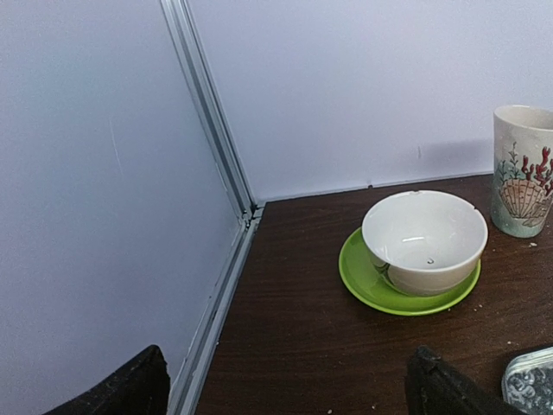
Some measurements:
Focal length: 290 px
How far does the TCP still need to travel forward to reach the level of the green saucer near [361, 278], in meters?
Answer: Approx. 0.167 m.
How far does the TCP still need to travel forward to reach the level of the shell-pattern mug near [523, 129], in meters?
Answer: Approx. 0.160 m.
How far does the TCP still need to travel forward to reach the level of the white bowl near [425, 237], in meters?
Answer: Approx. 0.188 m.
